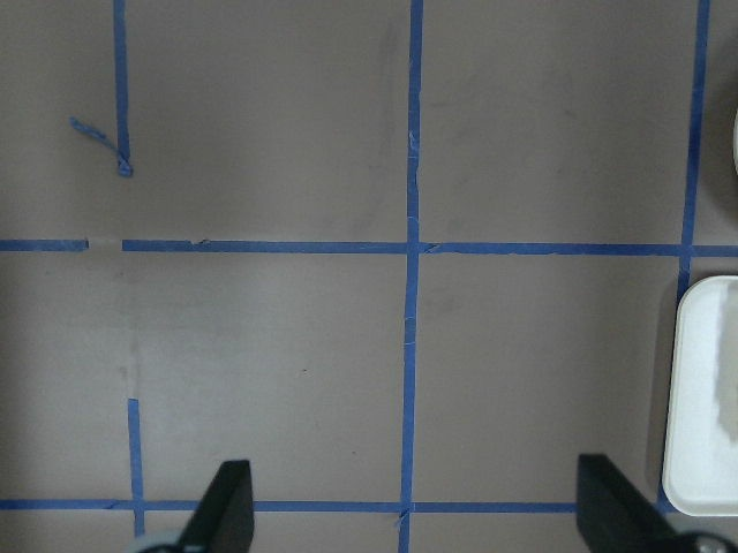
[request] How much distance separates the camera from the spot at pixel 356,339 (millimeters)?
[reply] approx. 475 millimeters
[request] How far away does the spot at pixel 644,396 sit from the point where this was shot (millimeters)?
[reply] approx. 484 millimeters
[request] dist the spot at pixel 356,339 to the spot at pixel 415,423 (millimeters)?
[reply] approx. 94 millimeters
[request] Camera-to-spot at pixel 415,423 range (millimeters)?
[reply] approx. 485 millimeters
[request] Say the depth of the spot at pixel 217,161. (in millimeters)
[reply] approx. 454 millimeters
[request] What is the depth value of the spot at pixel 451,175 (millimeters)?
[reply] approx. 457 millimeters
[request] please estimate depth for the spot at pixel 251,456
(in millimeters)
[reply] approx. 488 millimeters
